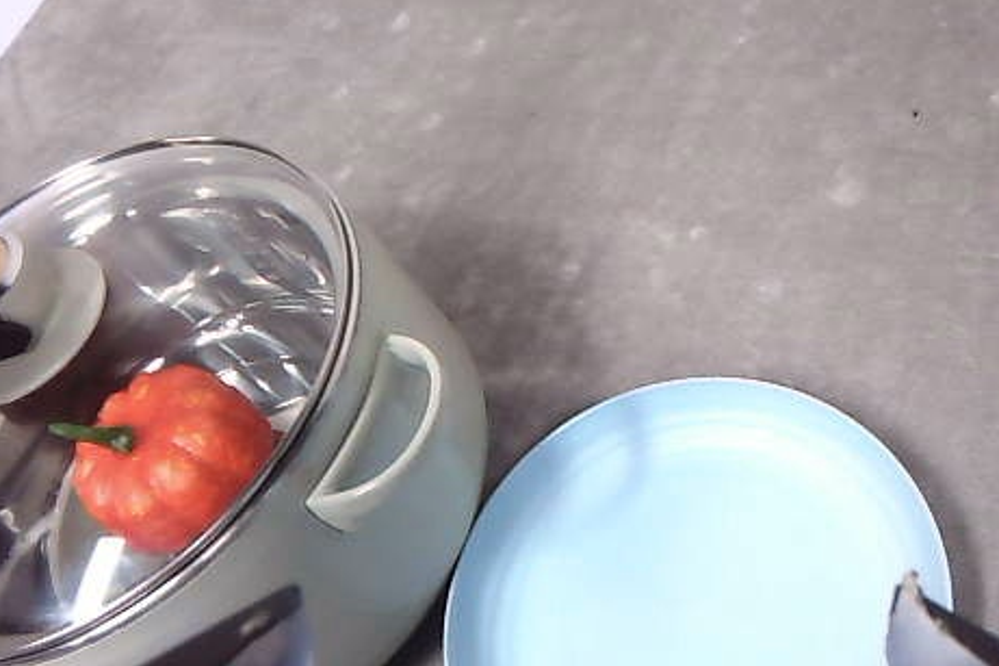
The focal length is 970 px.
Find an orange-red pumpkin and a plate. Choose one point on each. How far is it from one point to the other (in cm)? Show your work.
Orange-red pumpkin: pixel (172, 450), depth ≈ 39.6 cm
Plate: pixel (694, 621), depth ≈ 39.4 cm
Difference in the image plane ≈ 22.2 cm
Depth difference = 39.6 - 39.4 = 0.2 cm
Straight-line distance = √(difference in the image plane² + depth difference²) = √(22.2² + 0.2²) = 22.2 cm
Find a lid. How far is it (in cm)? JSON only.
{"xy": [213, 274], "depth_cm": 46.7}
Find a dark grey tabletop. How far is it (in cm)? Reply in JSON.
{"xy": [863, 165], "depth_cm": 48.6}
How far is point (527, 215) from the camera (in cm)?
54.7
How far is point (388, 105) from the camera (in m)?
0.643
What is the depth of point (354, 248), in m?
0.373
